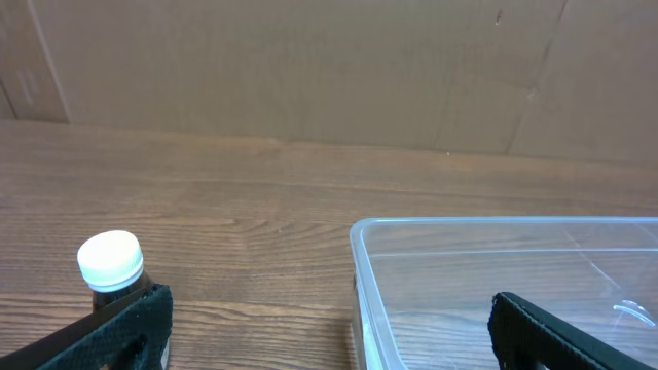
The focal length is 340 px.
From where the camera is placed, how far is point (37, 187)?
41.4 centimetres

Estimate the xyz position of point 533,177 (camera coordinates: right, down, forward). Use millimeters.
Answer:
(345, -15, 565)

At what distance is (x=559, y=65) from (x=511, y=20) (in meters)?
0.12

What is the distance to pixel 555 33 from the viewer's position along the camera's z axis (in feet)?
1.73

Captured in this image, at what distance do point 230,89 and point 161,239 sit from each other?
11.95 inches

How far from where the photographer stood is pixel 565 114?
599 mm

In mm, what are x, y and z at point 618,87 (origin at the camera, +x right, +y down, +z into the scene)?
(500, -171, 574)

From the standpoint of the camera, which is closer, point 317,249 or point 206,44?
point 317,249

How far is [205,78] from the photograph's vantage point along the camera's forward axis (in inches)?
21.70

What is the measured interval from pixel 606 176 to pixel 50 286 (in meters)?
0.81

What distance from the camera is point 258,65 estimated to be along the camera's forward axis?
54.2cm

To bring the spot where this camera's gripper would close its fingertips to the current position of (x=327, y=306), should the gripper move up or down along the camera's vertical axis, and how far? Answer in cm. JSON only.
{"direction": "down", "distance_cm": 7.4}

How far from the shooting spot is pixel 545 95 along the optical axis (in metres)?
0.58

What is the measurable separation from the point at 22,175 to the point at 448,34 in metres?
0.64

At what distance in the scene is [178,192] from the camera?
0.43 meters

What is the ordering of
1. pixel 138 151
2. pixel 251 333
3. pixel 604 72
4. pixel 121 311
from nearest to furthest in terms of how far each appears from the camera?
1. pixel 121 311
2. pixel 251 333
3. pixel 138 151
4. pixel 604 72

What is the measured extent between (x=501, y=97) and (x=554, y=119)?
0.387ft

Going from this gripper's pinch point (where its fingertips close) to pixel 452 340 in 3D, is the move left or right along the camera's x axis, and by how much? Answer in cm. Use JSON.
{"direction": "right", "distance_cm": 10.4}

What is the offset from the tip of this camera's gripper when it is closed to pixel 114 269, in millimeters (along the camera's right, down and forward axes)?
(-117, 12, 85)

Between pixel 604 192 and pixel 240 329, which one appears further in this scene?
pixel 604 192

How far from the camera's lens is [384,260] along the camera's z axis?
277 mm

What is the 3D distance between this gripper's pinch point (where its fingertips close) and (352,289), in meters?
0.23

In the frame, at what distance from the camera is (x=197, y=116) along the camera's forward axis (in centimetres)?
58.5

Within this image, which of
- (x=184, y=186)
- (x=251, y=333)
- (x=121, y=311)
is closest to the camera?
(x=121, y=311)

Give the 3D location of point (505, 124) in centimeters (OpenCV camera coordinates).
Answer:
(31.9, -11.2, 60.7)

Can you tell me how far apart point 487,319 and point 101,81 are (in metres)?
0.65

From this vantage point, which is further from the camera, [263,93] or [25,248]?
[263,93]
